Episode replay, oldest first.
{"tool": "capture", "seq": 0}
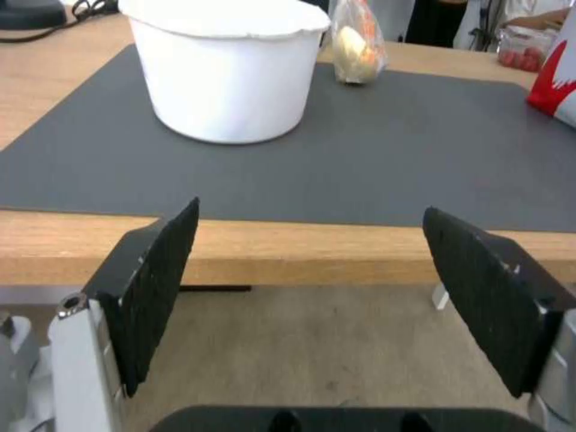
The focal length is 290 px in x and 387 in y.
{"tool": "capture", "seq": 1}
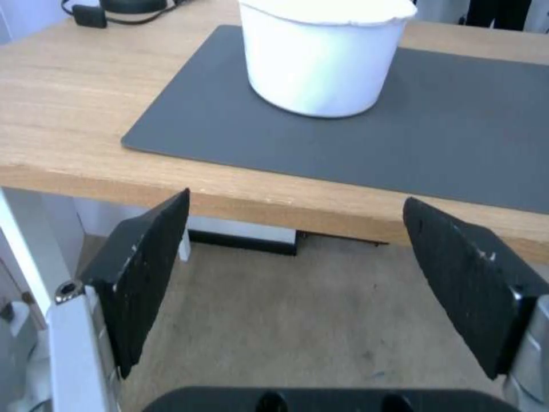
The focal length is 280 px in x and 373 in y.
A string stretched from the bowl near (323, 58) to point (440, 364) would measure 1.056 meters.
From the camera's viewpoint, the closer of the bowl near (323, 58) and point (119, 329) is point (119, 329).
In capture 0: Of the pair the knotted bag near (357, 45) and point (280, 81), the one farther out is the knotted bag near (357, 45).
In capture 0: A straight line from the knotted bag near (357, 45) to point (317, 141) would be 0.189 meters long.
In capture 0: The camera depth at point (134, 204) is 0.238 meters.
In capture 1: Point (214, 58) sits 0.459 meters from the camera.
